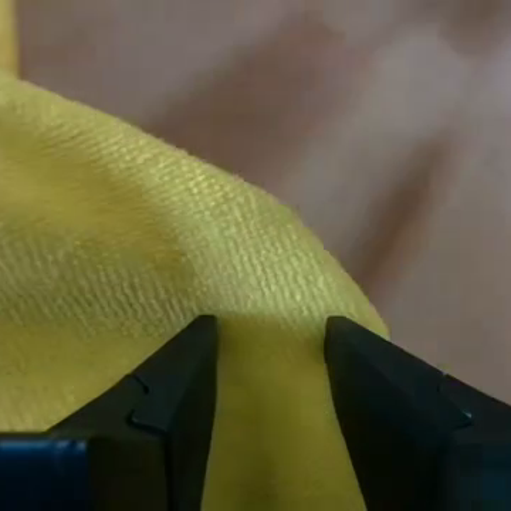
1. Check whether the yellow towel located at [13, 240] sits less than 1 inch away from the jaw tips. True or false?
false
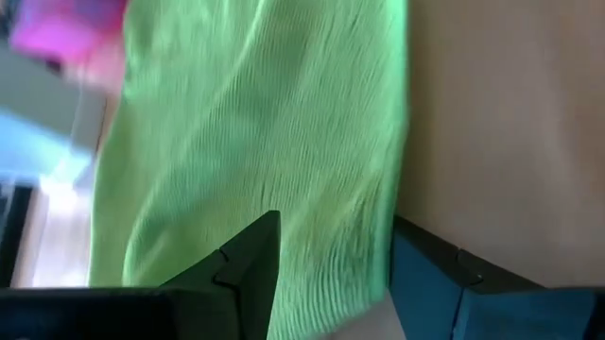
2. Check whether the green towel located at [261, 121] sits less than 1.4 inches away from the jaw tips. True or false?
false
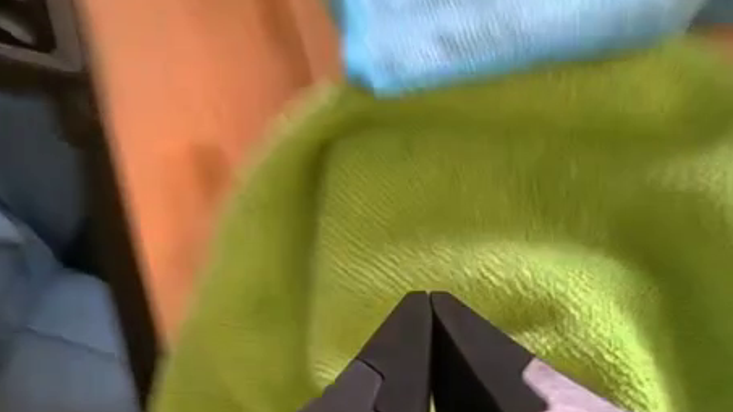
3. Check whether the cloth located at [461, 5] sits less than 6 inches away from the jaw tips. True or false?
true
